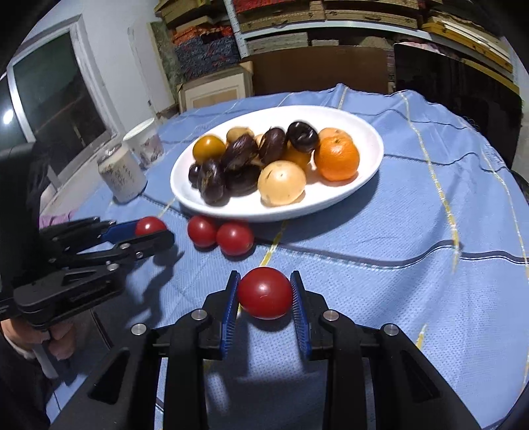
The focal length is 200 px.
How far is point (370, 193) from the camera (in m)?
0.184
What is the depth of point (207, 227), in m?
0.167
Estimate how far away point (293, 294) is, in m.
0.109
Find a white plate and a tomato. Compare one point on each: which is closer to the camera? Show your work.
White plate: at (318, 118), depth: about 27.5 cm
Tomato: at (265, 290), depth: about 10.2 cm
Comparison: 10.2 < 27.5
Closer: tomato
